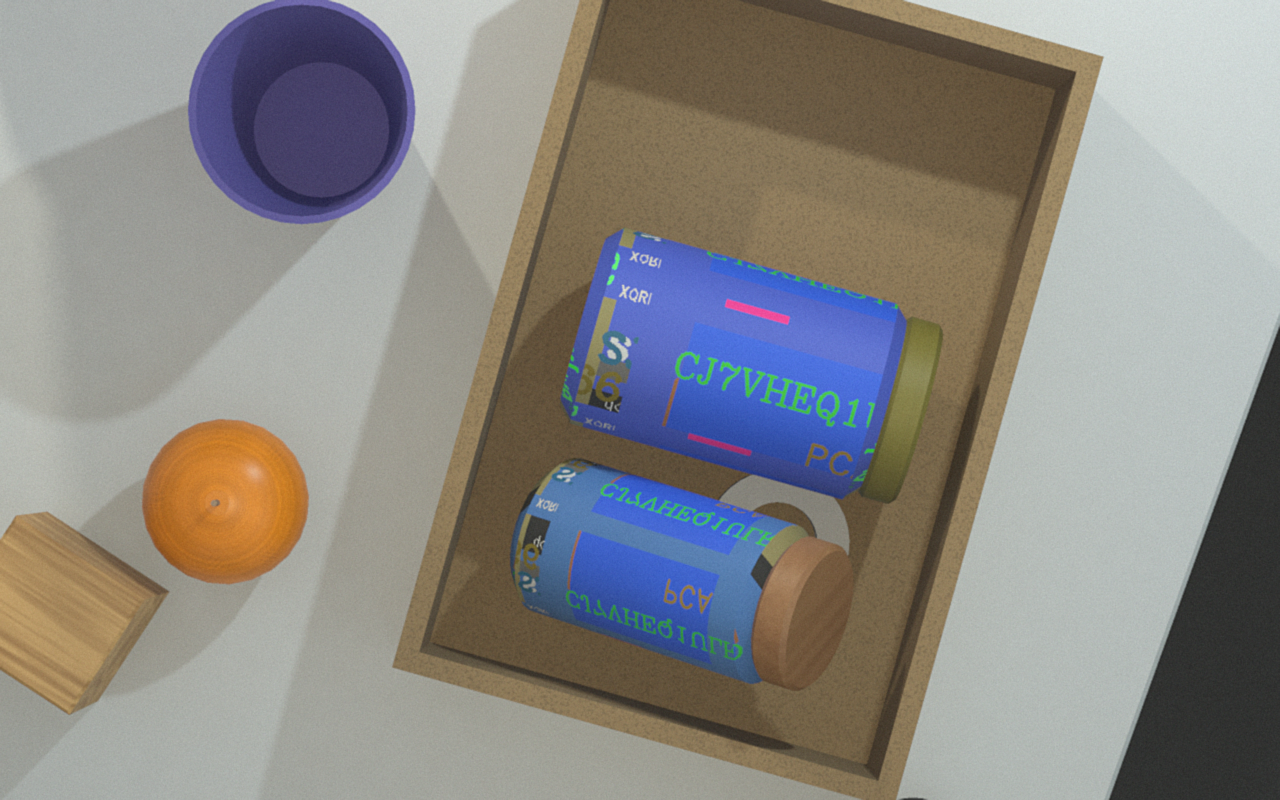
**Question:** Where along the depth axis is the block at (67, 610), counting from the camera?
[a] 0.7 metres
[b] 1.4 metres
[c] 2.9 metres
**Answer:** b

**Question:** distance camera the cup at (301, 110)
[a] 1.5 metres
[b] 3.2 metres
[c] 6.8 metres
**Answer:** a

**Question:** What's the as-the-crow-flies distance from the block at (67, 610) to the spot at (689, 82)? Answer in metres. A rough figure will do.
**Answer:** 0.3 metres

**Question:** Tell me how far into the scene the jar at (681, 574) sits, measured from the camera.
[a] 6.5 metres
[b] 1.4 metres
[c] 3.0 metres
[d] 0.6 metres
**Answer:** b

